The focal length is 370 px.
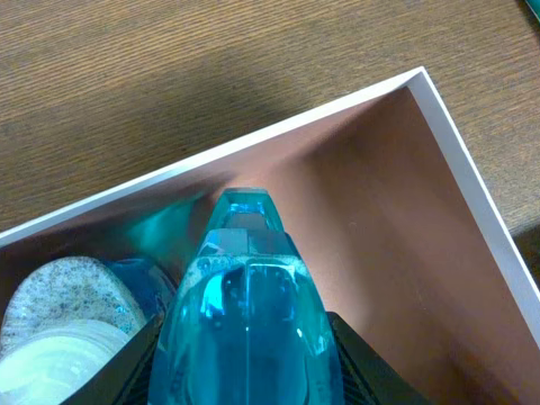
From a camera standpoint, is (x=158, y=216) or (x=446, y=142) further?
(x=158, y=216)

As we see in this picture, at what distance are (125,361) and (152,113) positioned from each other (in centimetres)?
19.1

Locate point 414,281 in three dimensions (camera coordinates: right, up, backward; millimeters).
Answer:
(89, -49, -229)

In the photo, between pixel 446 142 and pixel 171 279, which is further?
pixel 171 279

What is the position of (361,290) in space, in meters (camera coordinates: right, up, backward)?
(0.056, -0.054, -0.228)

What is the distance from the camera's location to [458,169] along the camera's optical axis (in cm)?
15.1

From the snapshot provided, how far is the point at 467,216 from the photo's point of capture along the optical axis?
15.7cm

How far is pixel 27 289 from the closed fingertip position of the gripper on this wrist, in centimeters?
8.7

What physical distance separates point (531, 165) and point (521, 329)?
0.143 meters

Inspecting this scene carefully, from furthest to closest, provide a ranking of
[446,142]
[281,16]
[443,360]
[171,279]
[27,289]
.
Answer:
[281,16], [443,360], [171,279], [446,142], [27,289]

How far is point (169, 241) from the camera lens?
0.216 metres

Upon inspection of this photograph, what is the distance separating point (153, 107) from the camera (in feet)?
0.753

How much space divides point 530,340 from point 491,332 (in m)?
0.025

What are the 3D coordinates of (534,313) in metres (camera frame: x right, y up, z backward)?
(0.100, -0.042, -0.143)

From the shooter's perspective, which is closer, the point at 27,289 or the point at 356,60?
the point at 27,289

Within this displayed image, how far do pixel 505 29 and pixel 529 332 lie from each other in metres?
0.216

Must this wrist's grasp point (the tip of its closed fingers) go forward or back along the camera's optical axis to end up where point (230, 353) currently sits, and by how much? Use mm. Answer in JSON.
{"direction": "back", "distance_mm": 19}

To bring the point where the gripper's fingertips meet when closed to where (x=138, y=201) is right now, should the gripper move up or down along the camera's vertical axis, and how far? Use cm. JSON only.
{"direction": "up", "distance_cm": 3.4}

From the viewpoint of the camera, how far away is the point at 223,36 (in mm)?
242

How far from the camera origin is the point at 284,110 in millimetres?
239

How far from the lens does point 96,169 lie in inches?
8.68

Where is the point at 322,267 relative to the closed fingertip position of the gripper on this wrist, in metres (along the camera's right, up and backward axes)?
(0.038, -0.006, -0.133)

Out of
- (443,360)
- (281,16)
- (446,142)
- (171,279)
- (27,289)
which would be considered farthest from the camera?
(281,16)

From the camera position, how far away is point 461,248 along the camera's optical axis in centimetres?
17.0

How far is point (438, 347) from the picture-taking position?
0.224 meters

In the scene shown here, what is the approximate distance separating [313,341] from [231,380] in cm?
1.9
